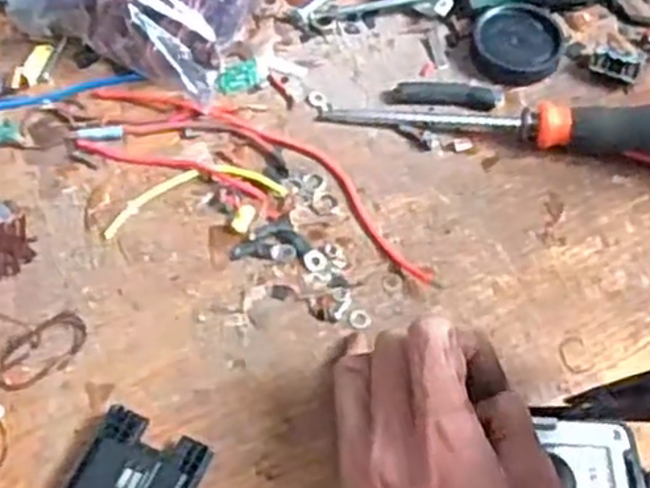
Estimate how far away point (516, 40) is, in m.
0.479
